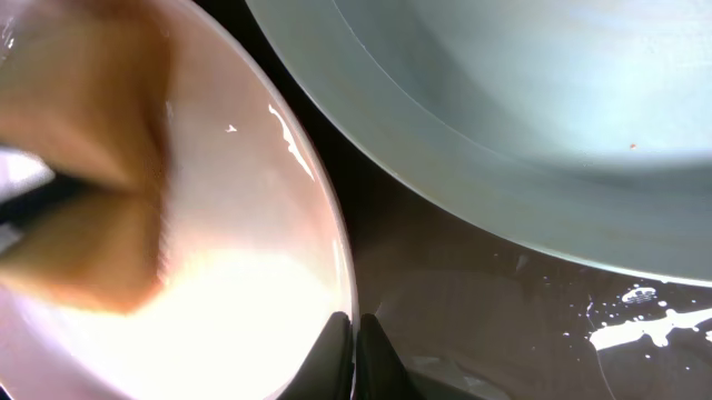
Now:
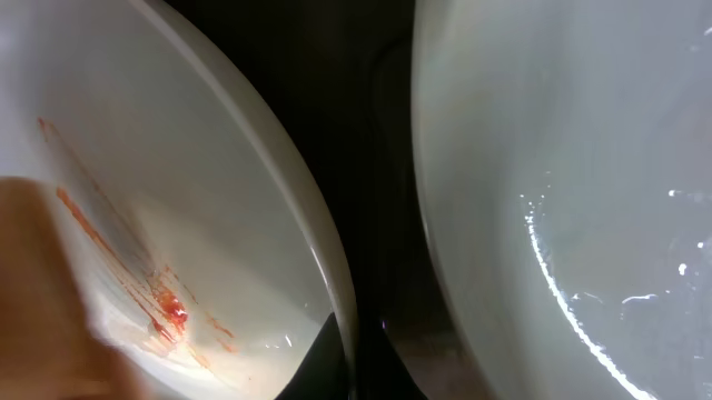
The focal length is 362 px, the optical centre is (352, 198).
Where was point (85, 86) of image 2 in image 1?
out of view
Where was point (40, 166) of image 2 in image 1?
out of view
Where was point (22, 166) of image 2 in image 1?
out of view
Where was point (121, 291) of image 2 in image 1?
out of view
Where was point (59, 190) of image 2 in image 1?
out of view
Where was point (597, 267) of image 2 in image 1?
out of view
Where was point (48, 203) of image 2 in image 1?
out of view
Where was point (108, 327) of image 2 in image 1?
out of view
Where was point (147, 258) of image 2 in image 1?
out of view
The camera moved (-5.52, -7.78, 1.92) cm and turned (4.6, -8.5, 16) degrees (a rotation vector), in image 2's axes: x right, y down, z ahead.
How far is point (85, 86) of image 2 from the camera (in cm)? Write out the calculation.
Same point in image 1: out of view, so can't triangulate
Depth by eye ≈ 10.3 cm
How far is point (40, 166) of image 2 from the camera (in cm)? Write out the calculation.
Same point in image 1: out of view, so can't triangulate
Depth by eye ≈ 12.7 cm
